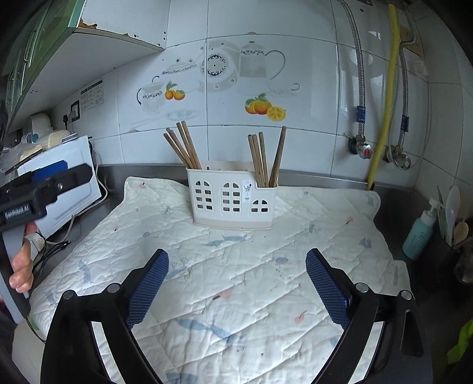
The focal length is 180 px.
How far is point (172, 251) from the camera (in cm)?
35.1
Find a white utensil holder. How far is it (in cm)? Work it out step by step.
Position in the image: (225, 196)
Edge pixels: (190, 193), (275, 197)
Size in pixels = sqrt((275 - 190)^2 + (197 - 193)^2) = 85 px
Real size ≈ 18.8 cm
Depth = focal length * real size / size in pixels = 180 * 18.8 / 85 = 39.8 cm
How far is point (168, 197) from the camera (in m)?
0.518
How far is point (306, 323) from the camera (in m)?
0.209
